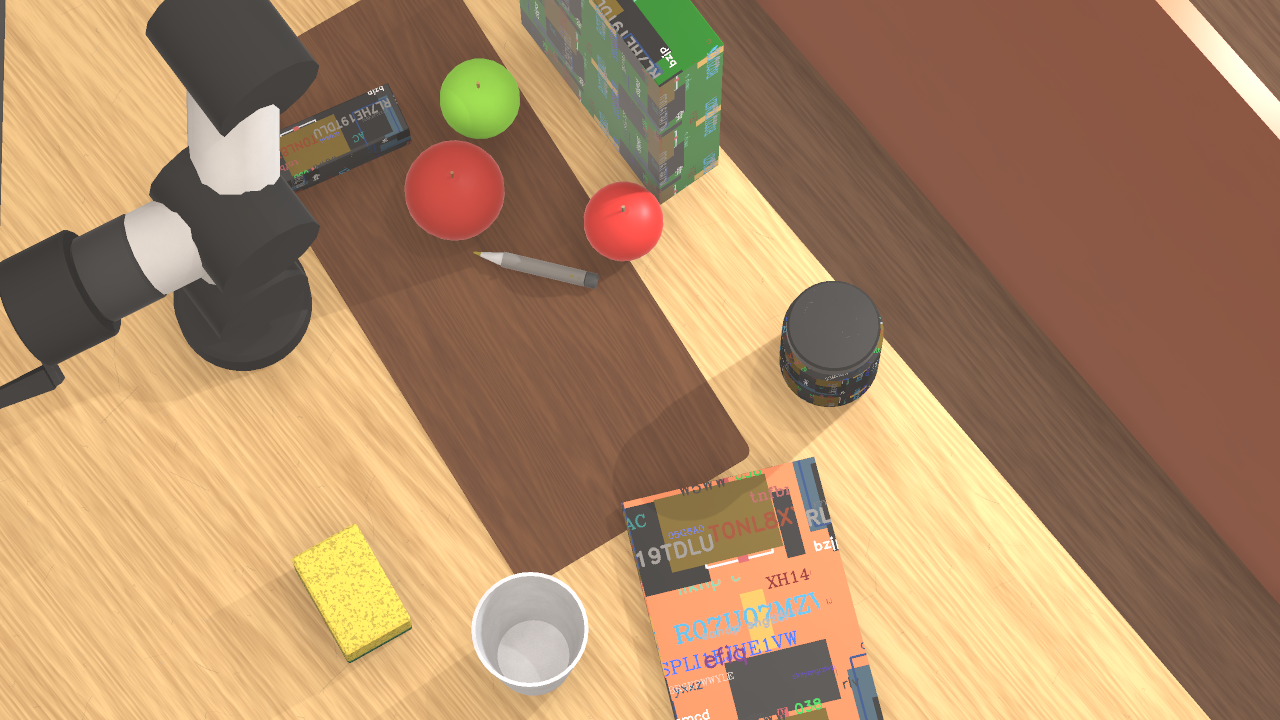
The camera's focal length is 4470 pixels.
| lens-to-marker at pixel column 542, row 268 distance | 3.6 metres |
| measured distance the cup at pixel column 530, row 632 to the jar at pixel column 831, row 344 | 0.3 metres |
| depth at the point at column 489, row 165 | 3.5 metres |
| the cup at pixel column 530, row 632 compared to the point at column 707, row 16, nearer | the cup at pixel column 530, row 632 |
